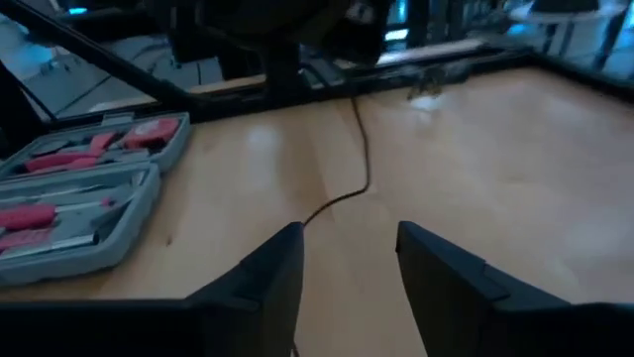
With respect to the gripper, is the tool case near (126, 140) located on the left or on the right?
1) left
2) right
1
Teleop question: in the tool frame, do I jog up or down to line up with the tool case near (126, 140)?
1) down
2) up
1
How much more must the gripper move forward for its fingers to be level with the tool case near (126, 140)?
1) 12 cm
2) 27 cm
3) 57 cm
2
